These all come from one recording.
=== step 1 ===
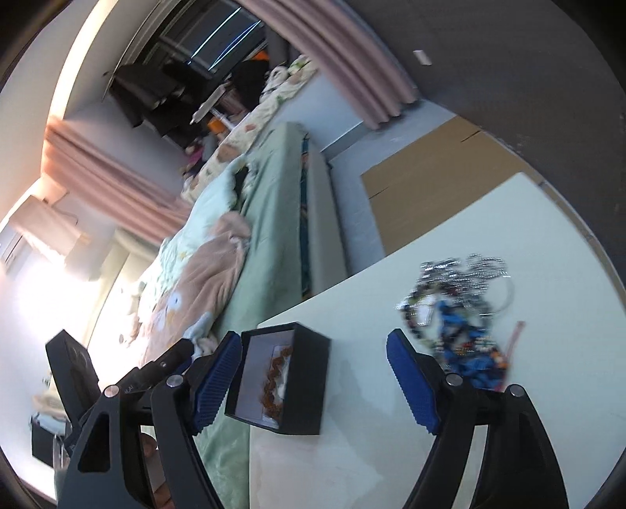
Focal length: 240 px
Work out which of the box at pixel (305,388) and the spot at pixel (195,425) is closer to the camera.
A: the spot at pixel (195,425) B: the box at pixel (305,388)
A: the spot at pixel (195,425)
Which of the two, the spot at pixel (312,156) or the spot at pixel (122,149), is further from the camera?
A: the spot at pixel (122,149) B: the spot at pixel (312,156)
A: the spot at pixel (122,149)
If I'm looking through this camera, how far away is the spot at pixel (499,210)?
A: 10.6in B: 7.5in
B: 7.5in
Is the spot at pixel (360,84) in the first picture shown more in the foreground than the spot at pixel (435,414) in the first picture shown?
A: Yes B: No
B: No
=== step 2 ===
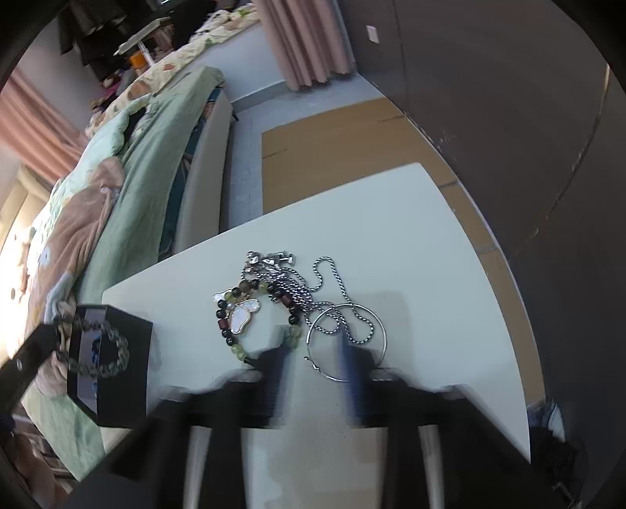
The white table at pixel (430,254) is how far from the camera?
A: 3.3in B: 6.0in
B: 6.0in
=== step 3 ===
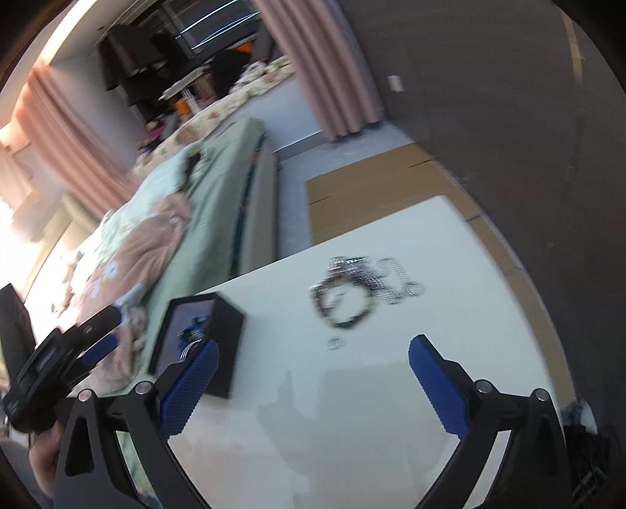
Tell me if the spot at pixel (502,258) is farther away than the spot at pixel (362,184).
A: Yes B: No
B: No
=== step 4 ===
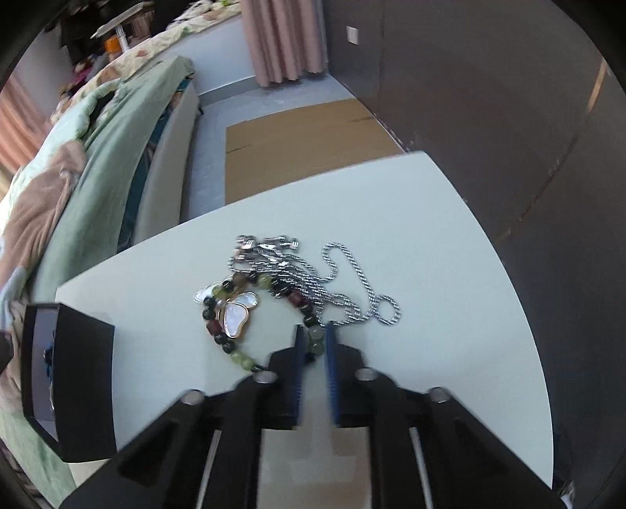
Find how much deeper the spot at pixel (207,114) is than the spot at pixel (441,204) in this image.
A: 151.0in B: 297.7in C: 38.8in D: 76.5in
C: 38.8in
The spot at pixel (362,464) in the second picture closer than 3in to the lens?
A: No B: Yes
A: No
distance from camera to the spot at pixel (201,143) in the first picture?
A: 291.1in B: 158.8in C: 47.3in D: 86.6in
D: 86.6in
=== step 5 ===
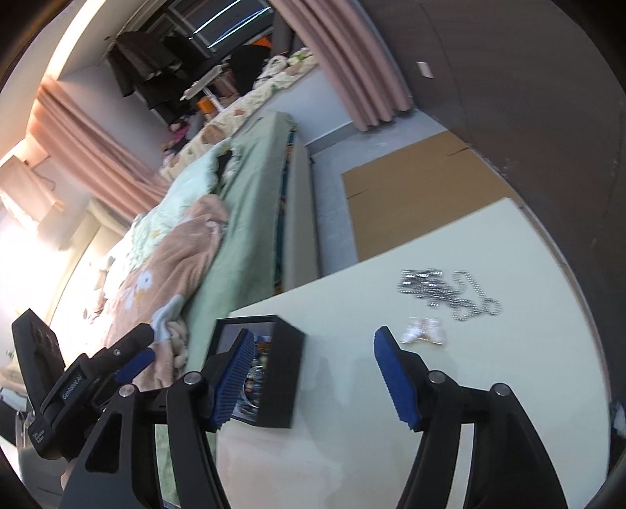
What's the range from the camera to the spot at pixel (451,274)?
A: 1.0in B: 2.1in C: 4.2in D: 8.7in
D: 8.7in
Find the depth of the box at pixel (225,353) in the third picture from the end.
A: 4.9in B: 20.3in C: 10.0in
C: 10.0in
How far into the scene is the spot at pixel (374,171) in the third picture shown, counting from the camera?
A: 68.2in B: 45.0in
B: 45.0in
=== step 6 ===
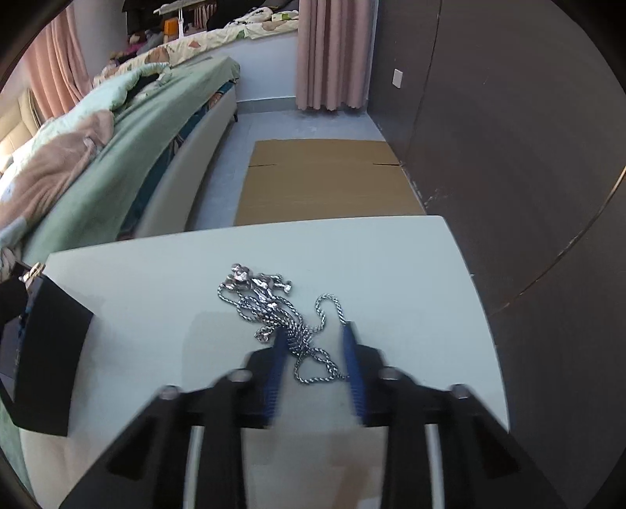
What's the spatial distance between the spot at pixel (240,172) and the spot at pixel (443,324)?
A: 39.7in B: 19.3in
A: 39.7in
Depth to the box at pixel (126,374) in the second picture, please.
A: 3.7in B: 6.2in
B: 6.2in
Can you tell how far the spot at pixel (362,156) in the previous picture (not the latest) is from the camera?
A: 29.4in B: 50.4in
B: 50.4in
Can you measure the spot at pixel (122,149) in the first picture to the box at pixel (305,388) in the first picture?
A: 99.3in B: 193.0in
A: 99.3in
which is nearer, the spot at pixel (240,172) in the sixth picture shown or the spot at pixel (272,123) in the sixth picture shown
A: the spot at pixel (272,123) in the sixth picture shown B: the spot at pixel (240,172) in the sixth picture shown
B: the spot at pixel (240,172) in the sixth picture shown
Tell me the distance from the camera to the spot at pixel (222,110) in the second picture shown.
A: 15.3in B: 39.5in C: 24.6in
B: 39.5in
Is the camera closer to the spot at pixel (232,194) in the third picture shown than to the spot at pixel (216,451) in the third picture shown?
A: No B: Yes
A: No
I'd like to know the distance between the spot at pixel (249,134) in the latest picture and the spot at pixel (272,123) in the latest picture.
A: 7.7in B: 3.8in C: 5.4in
A: 7.7in
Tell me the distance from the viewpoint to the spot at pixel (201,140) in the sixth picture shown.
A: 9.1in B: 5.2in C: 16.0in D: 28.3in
D: 28.3in
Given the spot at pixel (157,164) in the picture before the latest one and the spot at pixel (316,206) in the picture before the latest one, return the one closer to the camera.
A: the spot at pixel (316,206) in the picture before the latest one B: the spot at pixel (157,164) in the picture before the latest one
A: the spot at pixel (316,206) in the picture before the latest one
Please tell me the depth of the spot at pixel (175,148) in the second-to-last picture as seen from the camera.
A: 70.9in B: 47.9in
A: 70.9in
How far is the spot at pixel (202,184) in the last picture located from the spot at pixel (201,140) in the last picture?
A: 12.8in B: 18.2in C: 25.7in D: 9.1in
D: 9.1in
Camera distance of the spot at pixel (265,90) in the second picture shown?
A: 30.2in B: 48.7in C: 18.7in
B: 48.7in
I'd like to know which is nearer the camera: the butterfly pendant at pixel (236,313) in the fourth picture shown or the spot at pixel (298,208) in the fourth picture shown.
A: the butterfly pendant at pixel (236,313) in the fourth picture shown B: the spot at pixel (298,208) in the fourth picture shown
A: the butterfly pendant at pixel (236,313) in the fourth picture shown
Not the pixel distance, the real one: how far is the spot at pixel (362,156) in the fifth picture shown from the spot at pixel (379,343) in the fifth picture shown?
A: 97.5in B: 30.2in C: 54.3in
C: 54.3in
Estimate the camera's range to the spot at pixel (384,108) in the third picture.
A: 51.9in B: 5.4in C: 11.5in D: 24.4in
A: 51.9in
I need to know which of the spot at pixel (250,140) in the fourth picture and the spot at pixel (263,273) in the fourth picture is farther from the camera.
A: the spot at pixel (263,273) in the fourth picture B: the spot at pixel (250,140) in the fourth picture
B: the spot at pixel (250,140) in the fourth picture
